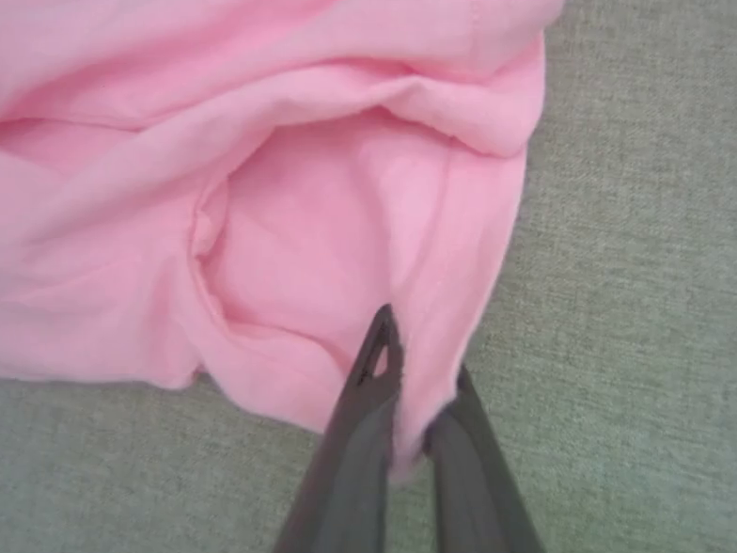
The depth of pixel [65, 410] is 13 cm.
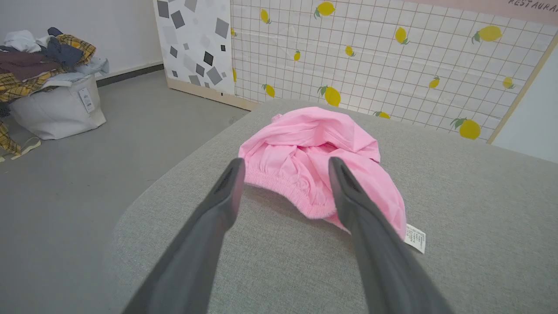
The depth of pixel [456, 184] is 30 cm.
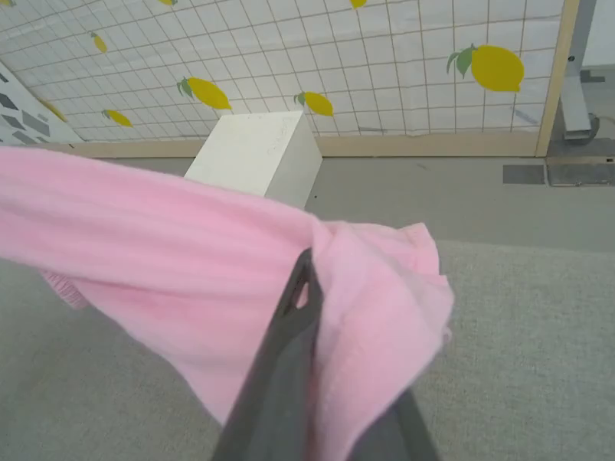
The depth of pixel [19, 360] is 34 cm.
